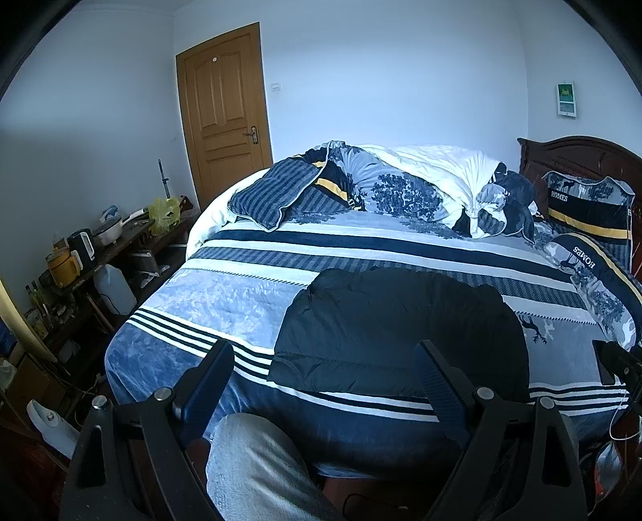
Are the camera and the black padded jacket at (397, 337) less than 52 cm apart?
Yes.
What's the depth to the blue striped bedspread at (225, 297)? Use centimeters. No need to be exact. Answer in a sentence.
The camera is separated from the blue striped bedspread at (225, 297) by 69 cm.
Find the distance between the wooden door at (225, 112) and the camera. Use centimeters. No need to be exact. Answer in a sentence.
In camera coordinates, the wooden door at (225, 112) has a depth of 192 cm.
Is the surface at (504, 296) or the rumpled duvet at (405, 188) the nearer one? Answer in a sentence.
The nearer to the camera, of the surface at (504, 296) and the rumpled duvet at (405, 188), is the surface at (504, 296).
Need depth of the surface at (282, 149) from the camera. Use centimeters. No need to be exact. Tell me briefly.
The depth of the surface at (282, 149) is 209 cm.
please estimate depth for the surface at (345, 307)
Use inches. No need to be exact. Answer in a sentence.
Seen from the camera, the surface at (345, 307) lies at a depth of 19 in.
